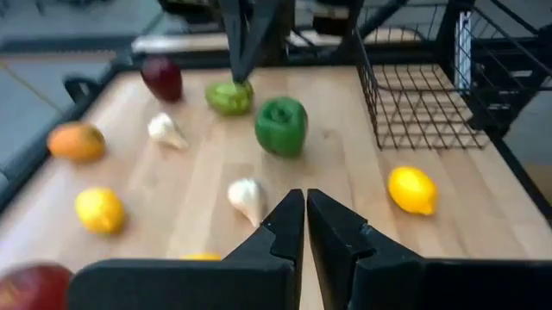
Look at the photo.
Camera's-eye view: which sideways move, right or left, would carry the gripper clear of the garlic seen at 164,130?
right

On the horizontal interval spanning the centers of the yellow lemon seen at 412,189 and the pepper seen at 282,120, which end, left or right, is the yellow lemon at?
right

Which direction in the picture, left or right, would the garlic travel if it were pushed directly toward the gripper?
right

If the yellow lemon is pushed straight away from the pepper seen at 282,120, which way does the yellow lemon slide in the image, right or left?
right

